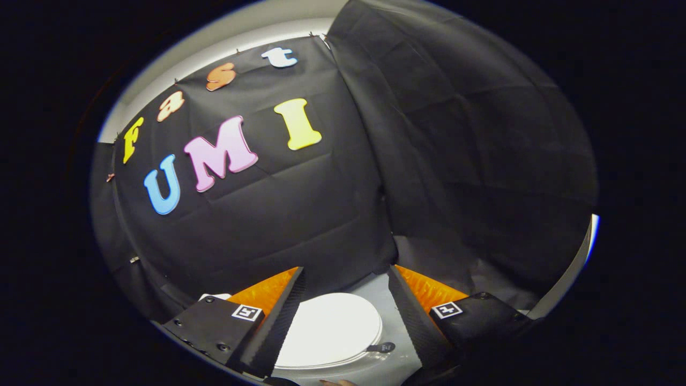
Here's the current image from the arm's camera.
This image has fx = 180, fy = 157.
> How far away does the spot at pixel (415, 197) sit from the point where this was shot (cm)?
The depth is 87.1 cm.
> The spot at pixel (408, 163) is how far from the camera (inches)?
Looks like 32.3 in.
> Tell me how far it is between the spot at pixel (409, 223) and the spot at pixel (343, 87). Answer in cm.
Somewhere around 104.4 cm.
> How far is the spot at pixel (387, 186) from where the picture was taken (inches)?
Roughly 39.4 in.
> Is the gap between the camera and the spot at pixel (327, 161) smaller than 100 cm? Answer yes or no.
yes
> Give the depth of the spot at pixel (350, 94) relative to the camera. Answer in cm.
That's 89.7 cm.
